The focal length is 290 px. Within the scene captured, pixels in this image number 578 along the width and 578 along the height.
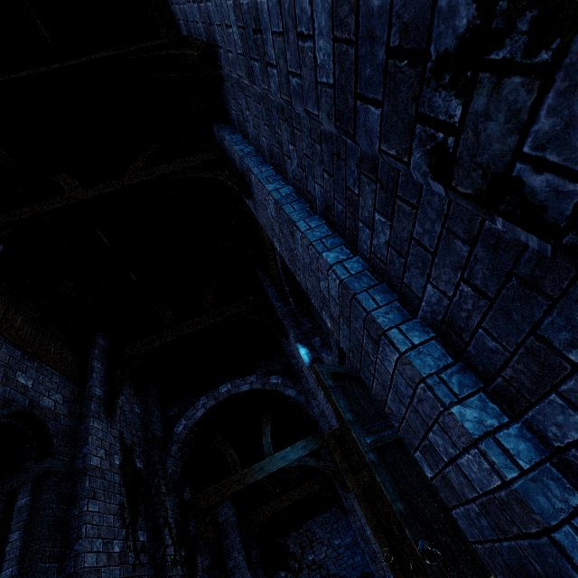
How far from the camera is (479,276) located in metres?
1.35

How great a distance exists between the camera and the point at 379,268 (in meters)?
2.20

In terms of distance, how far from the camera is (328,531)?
13805 mm

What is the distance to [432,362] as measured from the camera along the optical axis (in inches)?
68.4

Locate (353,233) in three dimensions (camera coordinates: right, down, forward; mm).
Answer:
(532, -458, 2383)

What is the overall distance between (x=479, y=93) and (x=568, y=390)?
3.87 feet

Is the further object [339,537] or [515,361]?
[339,537]

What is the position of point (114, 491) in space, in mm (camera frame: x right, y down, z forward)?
(-3430, 3979, 5672)

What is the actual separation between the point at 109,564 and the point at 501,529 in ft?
20.7

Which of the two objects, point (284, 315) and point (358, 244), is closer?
point (358, 244)

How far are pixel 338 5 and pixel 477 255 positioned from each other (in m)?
1.17

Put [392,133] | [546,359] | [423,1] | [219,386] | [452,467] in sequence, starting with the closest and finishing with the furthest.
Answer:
[423,1], [392,133], [546,359], [452,467], [219,386]

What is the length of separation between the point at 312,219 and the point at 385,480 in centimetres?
239

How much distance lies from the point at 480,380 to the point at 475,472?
0.47 meters

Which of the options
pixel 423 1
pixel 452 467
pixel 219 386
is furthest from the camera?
pixel 219 386

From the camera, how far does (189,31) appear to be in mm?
4039

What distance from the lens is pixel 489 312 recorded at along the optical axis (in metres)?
1.37

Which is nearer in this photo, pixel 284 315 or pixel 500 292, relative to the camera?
pixel 500 292

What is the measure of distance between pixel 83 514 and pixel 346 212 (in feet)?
20.7

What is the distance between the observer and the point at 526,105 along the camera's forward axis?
667 millimetres

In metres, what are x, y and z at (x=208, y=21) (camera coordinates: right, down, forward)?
(-0.82, -2.71, 2.93)

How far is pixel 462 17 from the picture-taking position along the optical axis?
28.4 inches

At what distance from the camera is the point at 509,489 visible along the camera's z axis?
1.31 metres
